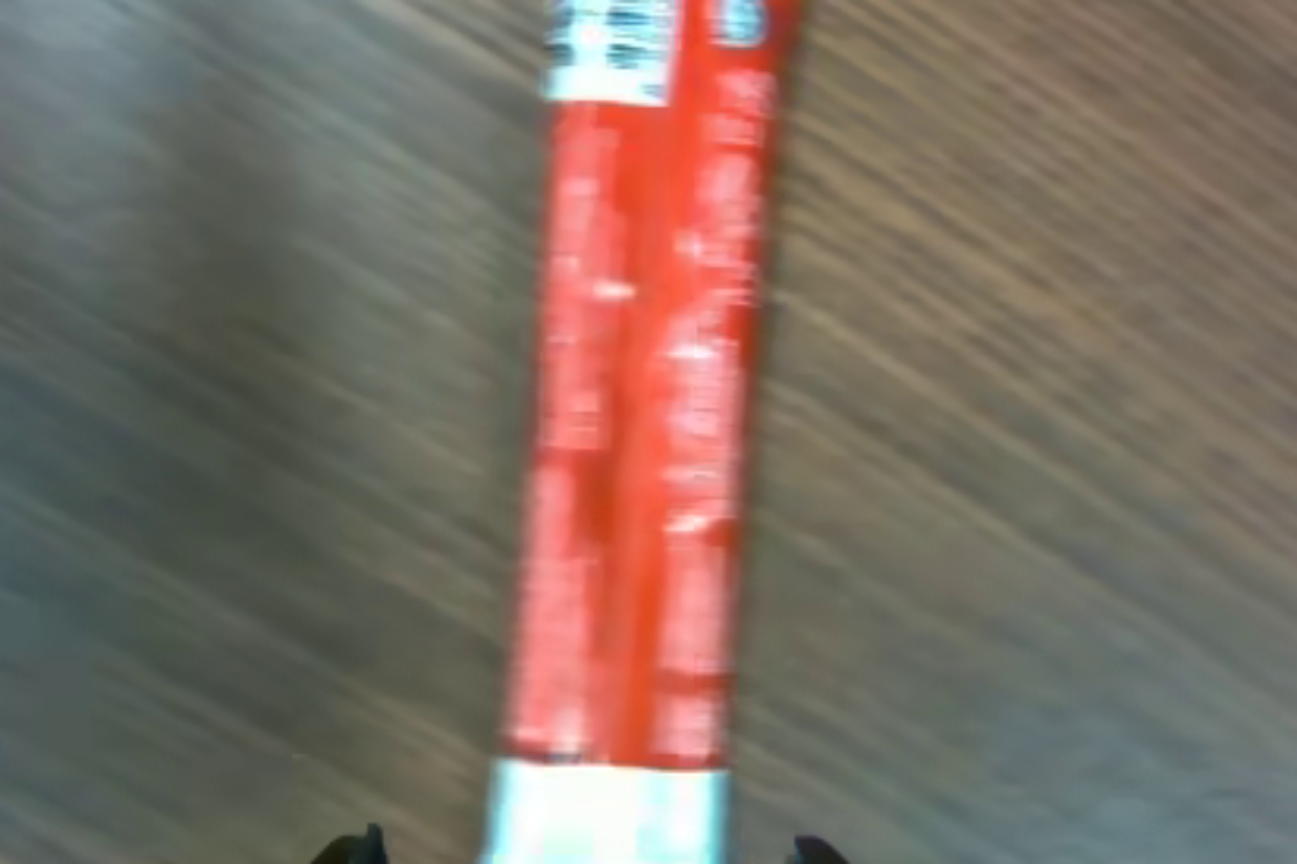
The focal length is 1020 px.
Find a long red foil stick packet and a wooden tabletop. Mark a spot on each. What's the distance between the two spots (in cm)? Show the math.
Long red foil stick packet: at (626, 488), depth ≈ 13.6 cm
Wooden tabletop: at (1223, 579), depth ≈ 14.5 cm
Gap across the image ≈ 8.7 cm
Depth gap = 14.5 - 13.6 = 0.9 cm
Total distance = sqrt(gap across the image^2 + depth gap^2) = sqrt(8.7^2 + 0.9^2) = 8.7 cm
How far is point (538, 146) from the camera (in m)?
0.137
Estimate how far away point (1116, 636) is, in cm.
14.4
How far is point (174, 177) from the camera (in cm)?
13.5
